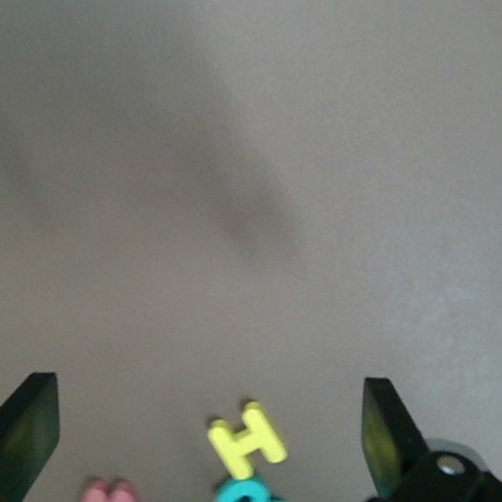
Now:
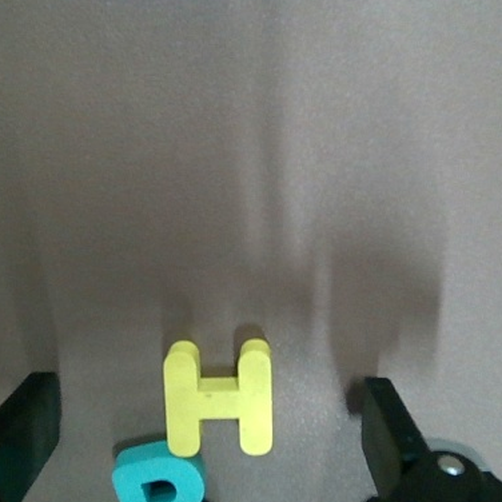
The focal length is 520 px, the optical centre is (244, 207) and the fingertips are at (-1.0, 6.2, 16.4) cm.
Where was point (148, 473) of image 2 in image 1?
[234, 494]
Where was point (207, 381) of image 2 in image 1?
[237, 435]
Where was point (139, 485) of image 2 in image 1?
out of view
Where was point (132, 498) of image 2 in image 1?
out of view
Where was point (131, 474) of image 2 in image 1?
[226, 498]
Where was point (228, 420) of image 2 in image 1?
[256, 451]
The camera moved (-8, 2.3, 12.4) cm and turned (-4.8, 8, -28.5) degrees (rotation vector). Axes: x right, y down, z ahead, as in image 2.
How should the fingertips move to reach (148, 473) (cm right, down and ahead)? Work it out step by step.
Match in image 1: (234, 494)
Lens distortion: small
Corrected for the turn = (234, 494) rotated by (4.8, -8, 28.5) degrees = (41, 393)
Disparity in x = 41 − 148 = -107 px
Pixels from centre = 41 − 244 = -203 px
Depth = (focal length × move right − pixels from centre × move ahead) ÷ disparity = (520 × (-8) − (-203) × 12.4) ÷ (-107) = (-4160 − (-2517.2)) ÷ (-107) = -1642.8 ÷ (-107) = 15.4 cm
Right of the camera = (x − centre x) × depth ÷ focal length = (148 − 244) × 15.4 ÷ 520 = -2.8 cm
Down from the camera = (y − centre y) × depth ÷ focal length = (473 − 207) × 15.4 ÷ 520 = 7.9 cm
From the fingertips = (right, down, depth) − fingertips = (-2.8, 7.9, 15.4) − (-1.0, 6.2, 16.4) = (-1.8, 1.7, -1.0) cm
Between the fingers? maybe
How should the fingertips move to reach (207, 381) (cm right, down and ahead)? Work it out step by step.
Match in image 1: (237, 435)
Lens distortion: small
Corrected for the turn = (237, 435) rotated by (4.8, -8, 28.5) degrees = (70, 343)
Disparity in x = 70 − 207 = -137 px
Pixels from centre = 70 − 244 = -174 px
Depth = (focal length × move right − pixels from centre × move ahead) ÷ disparity = (520 × (-8) − (-174) × 12.4) ÷ (-137) = (-4160 − (-2157.6)) ÷ (-137) = -2002.4 ÷ (-137) = 14.6 cm
Right of the camera = (x − centre x) × depth ÷ focal length = (207 − 244) × 14.6 ÷ 520 = -1.0 cm
Down from the camera = (y − centre y) × depth ÷ focal length = (381 − 207) × 14.6 ÷ 520 = 4.9 cm
From the fingertips = (right, down, depth) − fingertips = (-1.0, 4.9, 14.6) − (-1.0, 6.2, 16.4) = (0.0, -1.3, -1.8) cm
Between the fingers? maybe
